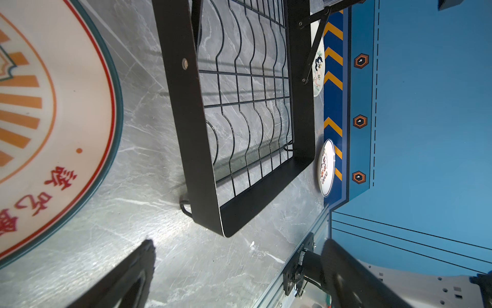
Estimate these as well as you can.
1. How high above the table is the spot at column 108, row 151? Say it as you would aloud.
two centimetres
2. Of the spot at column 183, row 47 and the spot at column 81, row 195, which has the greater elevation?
the spot at column 183, row 47
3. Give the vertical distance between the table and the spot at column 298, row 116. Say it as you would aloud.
four centimetres
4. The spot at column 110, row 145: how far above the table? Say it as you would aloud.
two centimetres
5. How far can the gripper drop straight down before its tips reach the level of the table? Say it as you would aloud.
thirteen centimetres
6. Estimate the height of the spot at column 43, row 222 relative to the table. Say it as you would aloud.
two centimetres
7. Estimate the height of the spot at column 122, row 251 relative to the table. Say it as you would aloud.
zero centimetres
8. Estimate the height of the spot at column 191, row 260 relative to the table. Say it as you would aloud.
zero centimetres
